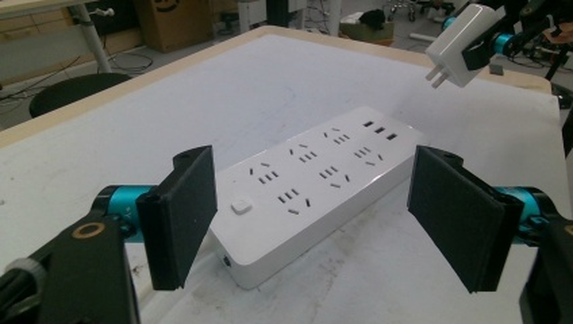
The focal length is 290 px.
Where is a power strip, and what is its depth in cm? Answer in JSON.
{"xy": [299, 188], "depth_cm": 22.6}
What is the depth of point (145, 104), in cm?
38.7
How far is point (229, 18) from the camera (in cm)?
289.7
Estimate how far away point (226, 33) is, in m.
2.77
